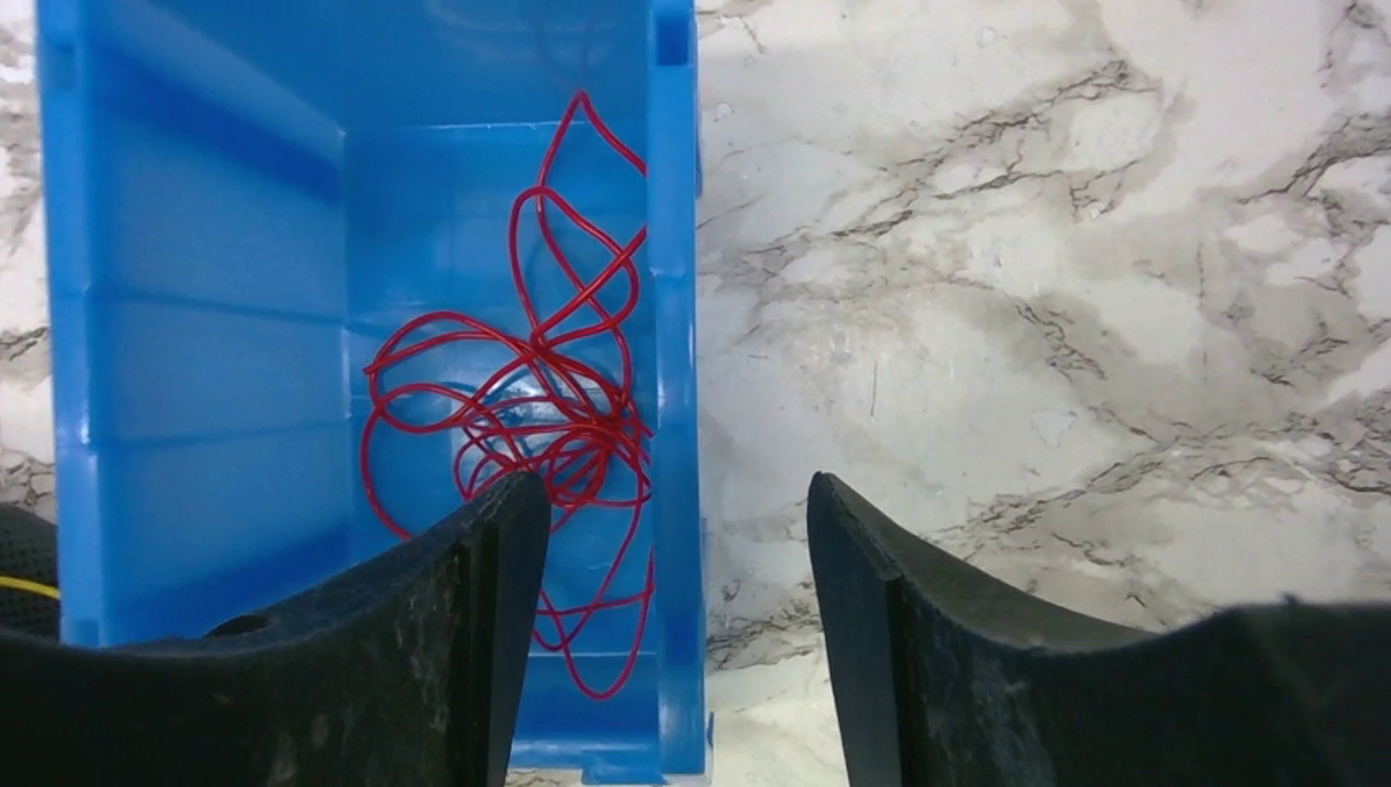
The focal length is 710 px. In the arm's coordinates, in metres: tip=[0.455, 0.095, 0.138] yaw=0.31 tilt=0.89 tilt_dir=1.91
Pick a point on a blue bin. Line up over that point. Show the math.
Blue bin: pixel (297, 140)
Where the gripper would land: (678, 482)
Error right in the image ≈ -0.136 m
Error up in the image ≈ 0.111 m
Image right, in the arm's axes = (cos(yaw), sin(yaw)) = (cos(0.31), sin(0.31)) = (0.952, 0.305)
Image up, in the arm's axes = (-sin(yaw), cos(yaw)) = (-0.305, 0.952)
Move = error right × image right + error up × image up = -0.136 × (0.952, 0.305) + 0.111 × (-0.305, 0.952) = (-0.163, 0.064) m
Goal = tip + move = (0.455, 0.095) + (-0.163, 0.064) = (0.292, 0.159) m
Length of the move = √((-0.163)² + 0.064²) = 0.175 m
Lined up before the move (within 0.02 m)? 0.175 ≥ 0.02, so no
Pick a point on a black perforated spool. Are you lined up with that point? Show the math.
Black perforated spool: pixel (31, 615)
Where the gripper would land: (678, 482)
Error right in the image ≈ -0.254 m
Error up in the image ≈ -0.059 m
Image right, in the arm's axes = (cos(yaw), sin(yaw)) = (cos(0.31), sin(0.31)) = (0.952, 0.305)
Image up, in the arm's axes = (-sin(yaw), cos(yaw)) = (-0.305, 0.952)
Move = error right × image right + error up × image up = -0.254 × (0.952, 0.305) + (-0.059) × (-0.305, 0.952) = (-0.224, -0.134) m
Goal = tip + move = (0.455, 0.095) + (-0.224, -0.134) = (0.231, -0.039) m
Length of the move = √((-0.224)² + (-0.134)²) = 0.261 m
Lined up (within 0.02 m)? 0.261 ≥ 0.02, so no
